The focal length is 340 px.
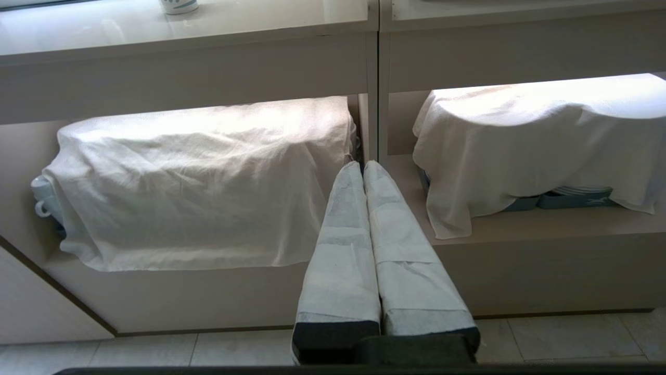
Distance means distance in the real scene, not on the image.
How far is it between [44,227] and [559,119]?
1.229 meters

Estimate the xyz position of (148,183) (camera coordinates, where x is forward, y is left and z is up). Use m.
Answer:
(0.784, 0.436, 0.022)

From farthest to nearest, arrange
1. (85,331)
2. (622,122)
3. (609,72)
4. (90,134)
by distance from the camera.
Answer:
1. (85,331)
2. (90,134)
3. (622,122)
4. (609,72)

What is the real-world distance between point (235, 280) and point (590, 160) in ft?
2.864

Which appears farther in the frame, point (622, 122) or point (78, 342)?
point (78, 342)

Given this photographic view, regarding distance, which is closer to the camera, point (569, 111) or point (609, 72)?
point (609, 72)

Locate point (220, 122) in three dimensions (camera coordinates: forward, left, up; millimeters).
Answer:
(830, 282, 173)

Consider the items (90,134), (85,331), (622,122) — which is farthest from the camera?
(85,331)

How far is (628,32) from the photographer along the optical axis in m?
0.454

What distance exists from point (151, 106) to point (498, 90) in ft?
2.273

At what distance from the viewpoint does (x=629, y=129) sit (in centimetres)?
67.2

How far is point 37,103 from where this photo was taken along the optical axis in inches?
20.51

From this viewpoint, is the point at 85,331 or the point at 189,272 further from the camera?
the point at 85,331

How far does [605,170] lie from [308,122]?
0.668m

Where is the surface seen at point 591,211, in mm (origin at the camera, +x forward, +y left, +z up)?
(813, -620, -46)

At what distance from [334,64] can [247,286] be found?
0.635 metres

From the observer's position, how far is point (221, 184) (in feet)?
2.516

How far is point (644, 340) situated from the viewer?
977 millimetres

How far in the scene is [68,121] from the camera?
0.885 metres

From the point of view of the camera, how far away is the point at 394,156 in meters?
1.014

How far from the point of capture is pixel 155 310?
38.66 inches

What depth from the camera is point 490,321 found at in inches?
41.37

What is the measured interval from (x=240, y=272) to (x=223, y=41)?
0.568 m
